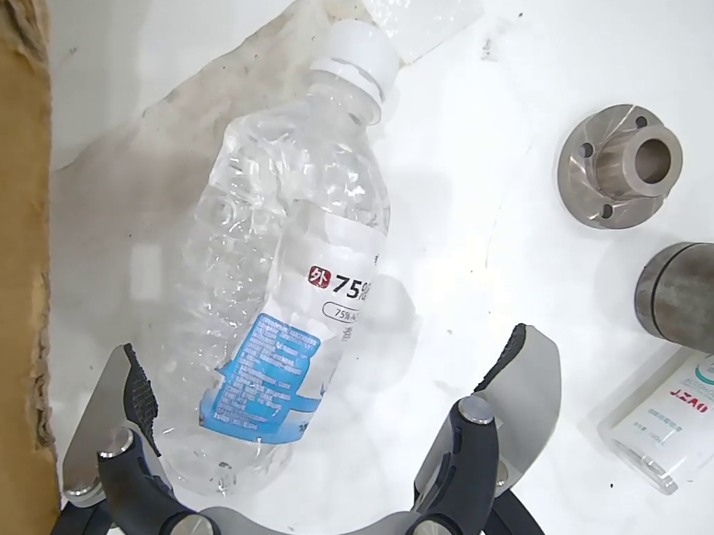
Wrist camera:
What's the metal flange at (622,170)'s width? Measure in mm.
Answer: Roughly 50 mm.
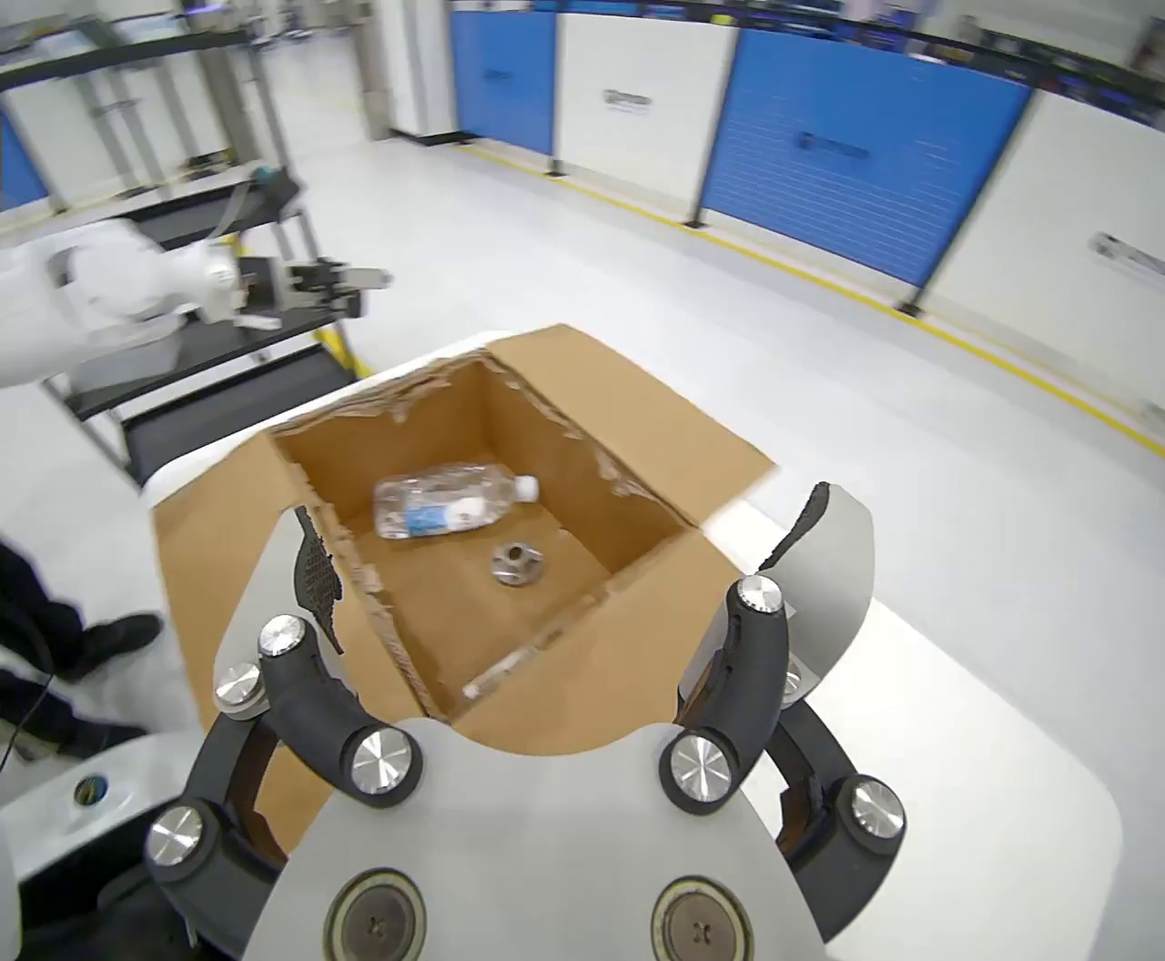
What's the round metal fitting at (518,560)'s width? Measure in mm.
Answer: Roughly 55 mm.
